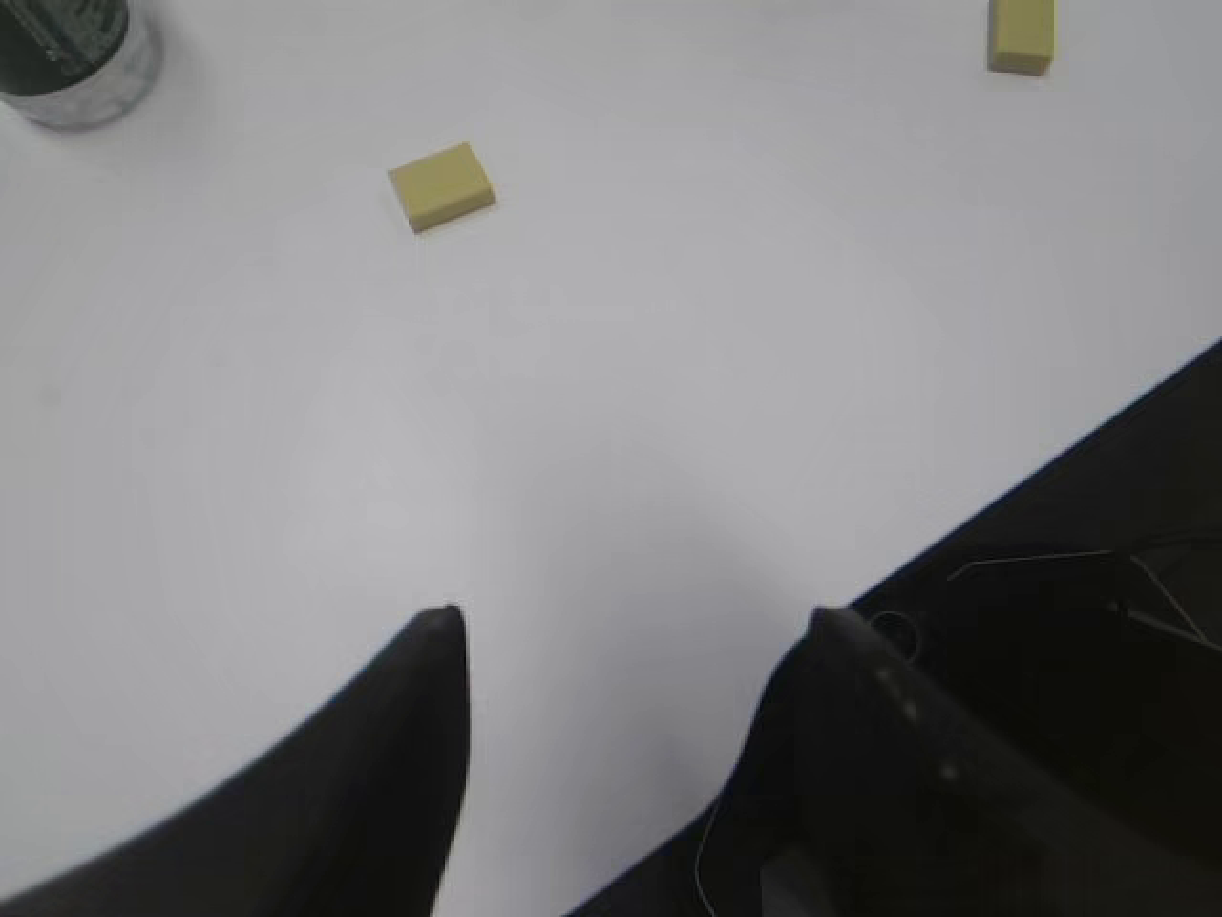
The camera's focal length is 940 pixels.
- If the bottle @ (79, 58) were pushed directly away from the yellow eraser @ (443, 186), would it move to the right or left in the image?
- Left
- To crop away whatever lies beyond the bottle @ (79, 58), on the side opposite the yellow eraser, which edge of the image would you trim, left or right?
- Left
